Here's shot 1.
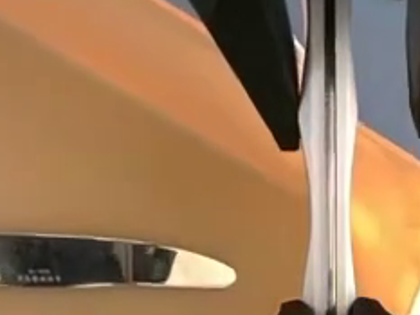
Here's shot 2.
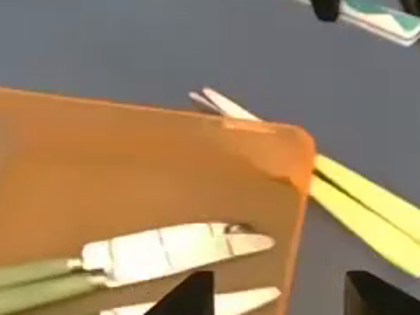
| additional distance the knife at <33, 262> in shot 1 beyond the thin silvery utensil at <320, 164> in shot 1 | 4.1 inches |
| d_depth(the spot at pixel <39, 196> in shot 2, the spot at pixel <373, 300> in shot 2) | 13.3 inches |
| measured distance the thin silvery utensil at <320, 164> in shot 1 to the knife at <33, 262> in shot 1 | 5.4 inches |
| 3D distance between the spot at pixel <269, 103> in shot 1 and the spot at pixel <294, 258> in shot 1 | 5.8 inches |
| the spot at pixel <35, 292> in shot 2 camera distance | 15.0 inches |
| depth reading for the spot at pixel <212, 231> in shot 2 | 15.2 inches |
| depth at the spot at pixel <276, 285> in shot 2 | 14.4 inches |
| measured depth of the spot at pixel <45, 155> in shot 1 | 8.6 inches |
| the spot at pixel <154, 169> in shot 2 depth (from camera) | 16.2 inches |
